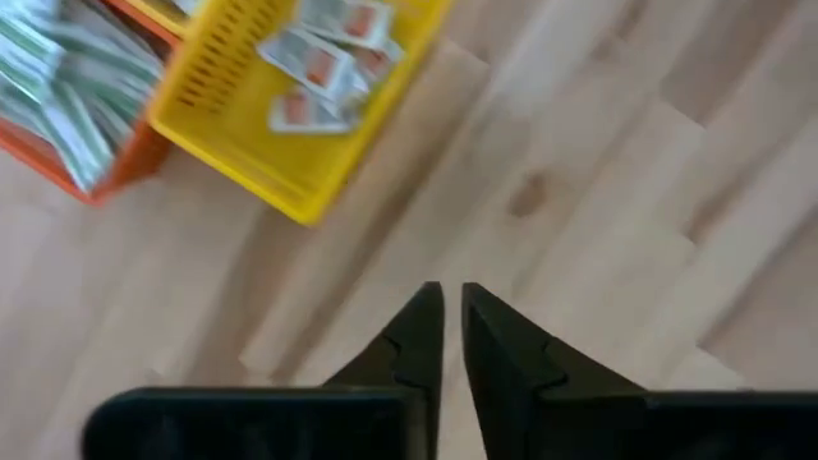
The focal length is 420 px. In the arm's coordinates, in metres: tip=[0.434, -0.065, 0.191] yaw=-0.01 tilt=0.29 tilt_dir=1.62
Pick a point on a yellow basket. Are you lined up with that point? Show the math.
Yellow basket: pixel (300, 96)
Going straight down, the gripper lands at: (432, 245)
Offset right in the image ≈ -0.090 m
Offset up in the image ≈ 0.103 m
Image right, in the arm's axes = (cos(yaw), sin(yaw)) = (cos(-0.01), sin(-0.01)) = (1.000, -0.010)
Image up, in the arm's axes = (-sin(yaw), cos(yaw)) = (0.010, 1.000)
Move = offset right × image right + offset up × image up = -0.090 × (1.000, -0.010) + 0.103 × (0.010, 1.000) = (-0.089, 0.104) m
Target = tip + move = (0.434, -0.065) + (-0.089, 0.104) = (0.345, 0.039) m
Distance to move = √((-0.089)² + 0.104²) = 0.137 m
Lined up (within 0.02 m)? 0.137 ≥ 0.02, so no
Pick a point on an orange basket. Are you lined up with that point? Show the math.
Orange basket: pixel (64, 109)
Going straight down, the gripper lands at: (432, 245)
Offset right in the image ≈ -0.225 m
Offset up in the image ≈ 0.088 m
Image right, in the arm's axes = (cos(yaw), sin(yaw)) = (cos(-0.01), sin(-0.01)) = (1.000, -0.010)
Image up, in the arm's axes = (-sin(yaw), cos(yaw)) = (0.010, 1.000)
Move = offset right × image right + offset up × image up = -0.225 × (1.000, -0.010) + 0.088 × (0.010, 1.000) = (-0.224, 0.090) m
Target = tip + move = (0.434, -0.065) + (-0.224, 0.090) = (0.210, 0.025) m
Distance to move = √((-0.224)² + 0.090²) = 0.241 m
Lined up (within 0.02 m)? 0.241 ≥ 0.02, so no
